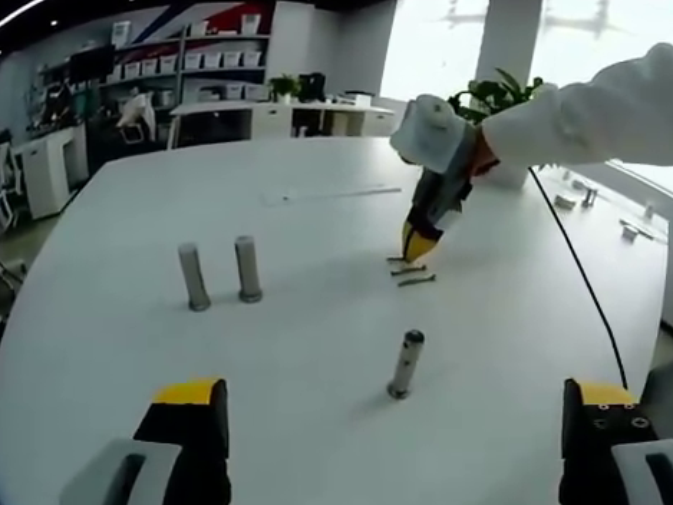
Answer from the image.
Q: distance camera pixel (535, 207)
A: 26.1 in
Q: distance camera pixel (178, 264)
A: 13.5 in
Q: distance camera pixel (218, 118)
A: 141.9 in
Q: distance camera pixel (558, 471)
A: 5.3 in
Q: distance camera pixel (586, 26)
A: 51.0 in
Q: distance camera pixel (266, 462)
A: 6.4 in
